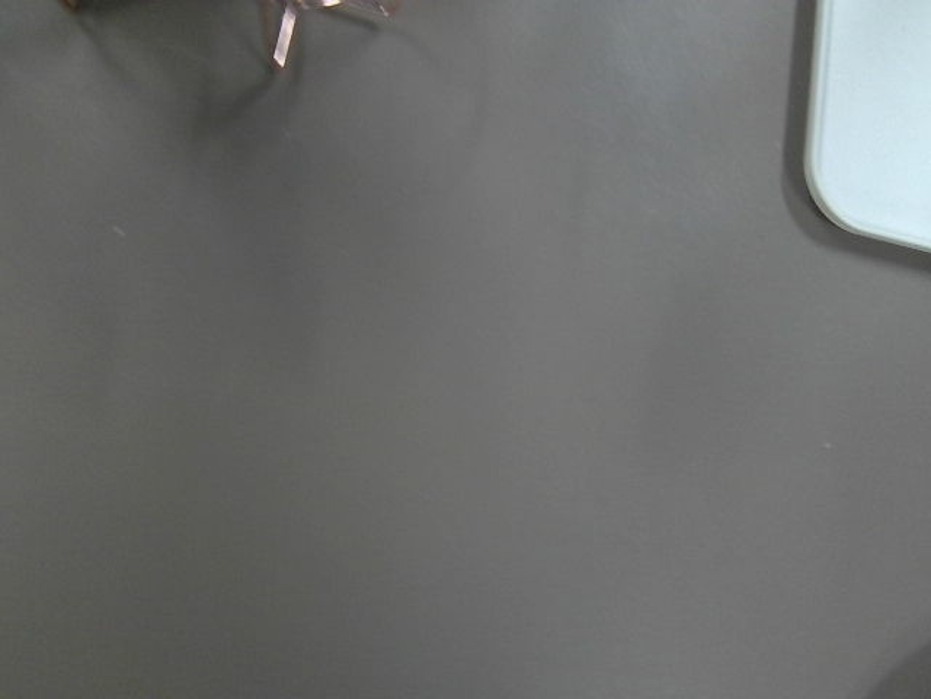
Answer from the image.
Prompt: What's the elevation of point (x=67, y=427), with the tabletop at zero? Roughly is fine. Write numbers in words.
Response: zero millimetres

